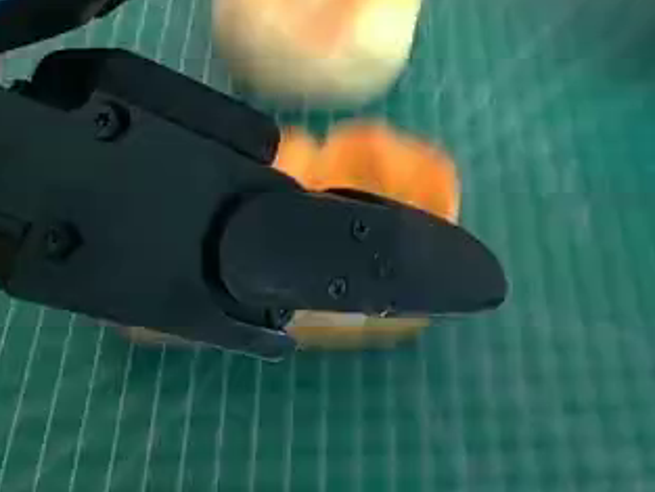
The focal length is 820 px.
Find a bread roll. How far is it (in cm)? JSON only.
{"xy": [319, 32], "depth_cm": 28.6}
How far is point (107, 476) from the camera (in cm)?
22.1
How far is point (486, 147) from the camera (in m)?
0.302
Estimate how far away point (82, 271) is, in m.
0.083
